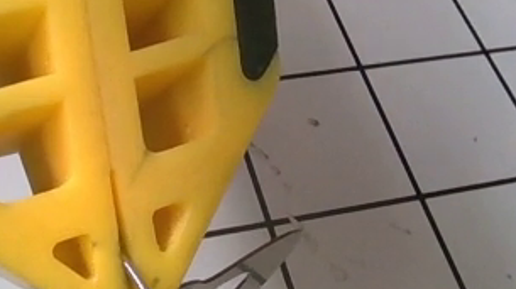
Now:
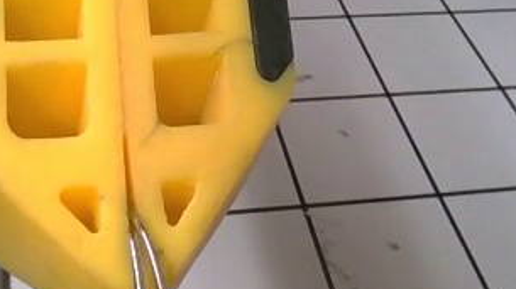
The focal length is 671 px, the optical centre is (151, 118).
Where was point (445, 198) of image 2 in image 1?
[367, 71]
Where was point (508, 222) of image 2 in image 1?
[428, 93]
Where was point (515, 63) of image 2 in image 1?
out of view
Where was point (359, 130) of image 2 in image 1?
[281, 3]
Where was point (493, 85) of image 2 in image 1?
out of view
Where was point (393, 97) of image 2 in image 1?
out of view
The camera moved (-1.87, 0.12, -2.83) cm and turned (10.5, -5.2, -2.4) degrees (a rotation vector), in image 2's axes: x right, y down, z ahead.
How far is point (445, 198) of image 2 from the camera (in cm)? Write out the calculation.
Same point in image 1: (367, 71)
Lens distortion: small
Corrected for the turn = (367, 71) rotated by (-10.5, 5.2, 2.4) degrees = (437, 206)
Parallax in x = 437 - 445 = -8 px, too small to triangulate
Depth by eye: about 47.0 cm
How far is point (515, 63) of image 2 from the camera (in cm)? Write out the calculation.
Same point in image 1: out of view, so can't triangulate
Depth by eye: about 57.5 cm
